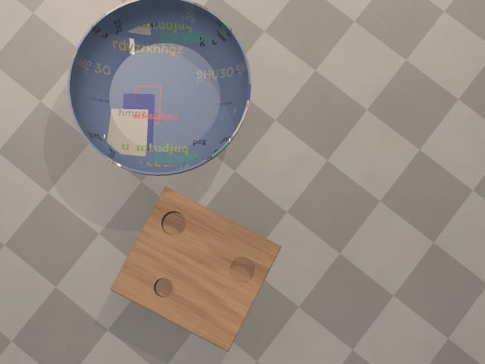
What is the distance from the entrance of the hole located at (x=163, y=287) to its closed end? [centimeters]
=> 1 centimeter
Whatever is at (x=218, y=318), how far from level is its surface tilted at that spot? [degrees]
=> 0°
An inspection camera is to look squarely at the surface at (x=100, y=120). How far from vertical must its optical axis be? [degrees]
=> 43°
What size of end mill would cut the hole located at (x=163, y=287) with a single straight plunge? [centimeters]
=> 1 centimeter
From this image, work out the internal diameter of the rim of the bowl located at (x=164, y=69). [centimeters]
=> 10 centimeters
